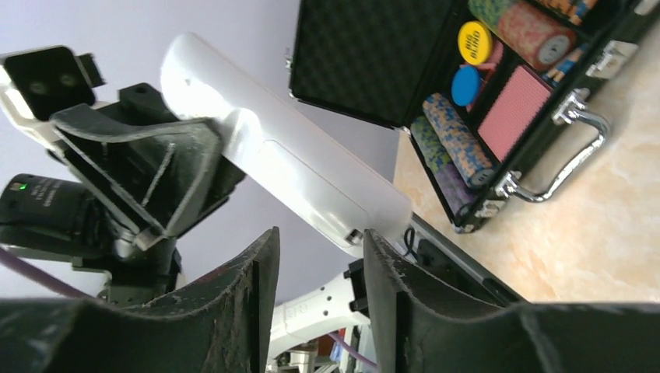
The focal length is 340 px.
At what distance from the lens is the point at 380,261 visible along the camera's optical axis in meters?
0.10

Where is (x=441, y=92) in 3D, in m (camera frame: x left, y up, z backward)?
(-0.159, 0.138, -0.480)

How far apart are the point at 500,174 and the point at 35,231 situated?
0.42 m

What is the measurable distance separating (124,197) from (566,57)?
1.195 feet

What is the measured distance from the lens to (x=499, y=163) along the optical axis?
0.38m

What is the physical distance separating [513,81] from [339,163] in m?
0.30

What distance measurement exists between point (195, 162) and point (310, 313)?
1.122 ft

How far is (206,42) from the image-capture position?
0.16m

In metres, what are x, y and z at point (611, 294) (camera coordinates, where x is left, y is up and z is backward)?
(-0.236, -0.089, -0.279)

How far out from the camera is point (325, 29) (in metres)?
0.49

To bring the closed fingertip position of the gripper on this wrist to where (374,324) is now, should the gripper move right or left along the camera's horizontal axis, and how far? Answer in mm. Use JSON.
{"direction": "right", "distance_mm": 19}

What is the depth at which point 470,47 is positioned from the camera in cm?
41.0

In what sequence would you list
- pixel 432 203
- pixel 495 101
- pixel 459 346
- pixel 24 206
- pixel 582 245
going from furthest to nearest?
1. pixel 432 203
2. pixel 495 101
3. pixel 582 245
4. pixel 24 206
5. pixel 459 346

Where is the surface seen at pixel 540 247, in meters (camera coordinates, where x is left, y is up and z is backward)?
(-0.219, -0.061, -0.347)

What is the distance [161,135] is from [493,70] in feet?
1.22

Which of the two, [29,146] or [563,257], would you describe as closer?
[563,257]

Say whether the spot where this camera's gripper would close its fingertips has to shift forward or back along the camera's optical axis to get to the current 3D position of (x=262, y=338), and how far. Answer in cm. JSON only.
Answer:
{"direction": "back", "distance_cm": 4.2}

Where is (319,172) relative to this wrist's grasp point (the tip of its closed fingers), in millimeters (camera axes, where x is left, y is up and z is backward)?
(1, 28, -3)

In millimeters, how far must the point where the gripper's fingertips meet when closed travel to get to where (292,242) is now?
617

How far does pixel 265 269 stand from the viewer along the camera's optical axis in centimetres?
10.9

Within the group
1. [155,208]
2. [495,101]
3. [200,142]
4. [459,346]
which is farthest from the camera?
[495,101]

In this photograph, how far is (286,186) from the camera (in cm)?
15.9

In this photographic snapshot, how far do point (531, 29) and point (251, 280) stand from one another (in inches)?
13.70

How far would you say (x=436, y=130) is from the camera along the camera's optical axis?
457mm

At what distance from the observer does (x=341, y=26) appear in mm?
481

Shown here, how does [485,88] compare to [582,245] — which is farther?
[485,88]

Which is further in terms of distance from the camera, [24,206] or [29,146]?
[29,146]
